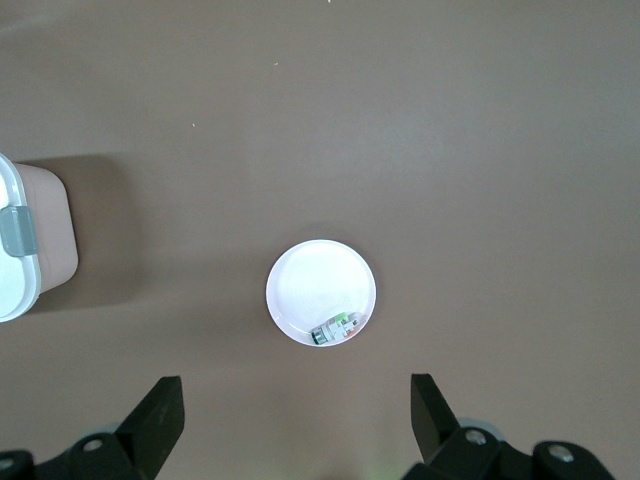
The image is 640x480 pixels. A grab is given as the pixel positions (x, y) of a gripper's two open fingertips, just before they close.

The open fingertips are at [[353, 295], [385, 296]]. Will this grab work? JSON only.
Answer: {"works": true}

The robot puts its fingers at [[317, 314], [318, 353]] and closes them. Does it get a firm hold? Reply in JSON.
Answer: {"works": true}

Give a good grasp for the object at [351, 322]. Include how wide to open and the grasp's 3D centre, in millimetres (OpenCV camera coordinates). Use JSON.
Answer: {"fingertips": [[358, 293], [380, 293]], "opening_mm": 37, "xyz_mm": [81, 89, 663]}

